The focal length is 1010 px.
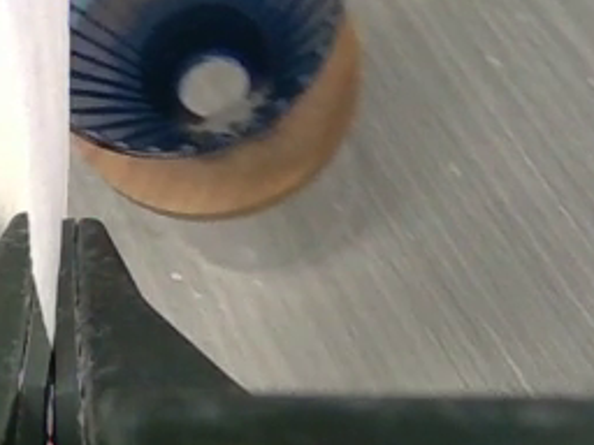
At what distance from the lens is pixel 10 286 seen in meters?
0.107

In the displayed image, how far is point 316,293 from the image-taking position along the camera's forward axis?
0.456 metres

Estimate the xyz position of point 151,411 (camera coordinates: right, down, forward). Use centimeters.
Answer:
(-0.5, 0.7, 3.6)

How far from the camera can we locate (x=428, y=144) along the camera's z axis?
0.468 meters

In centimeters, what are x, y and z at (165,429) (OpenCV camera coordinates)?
(-0.5, 0.7, 3.5)

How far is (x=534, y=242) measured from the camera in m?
0.454

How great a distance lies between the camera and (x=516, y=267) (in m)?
0.453

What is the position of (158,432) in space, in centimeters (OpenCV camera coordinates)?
(-0.5, 0.7, 3.5)

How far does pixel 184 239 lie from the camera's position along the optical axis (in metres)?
0.467

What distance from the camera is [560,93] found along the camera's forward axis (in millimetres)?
469

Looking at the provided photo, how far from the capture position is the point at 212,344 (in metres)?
0.454

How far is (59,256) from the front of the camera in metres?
0.121
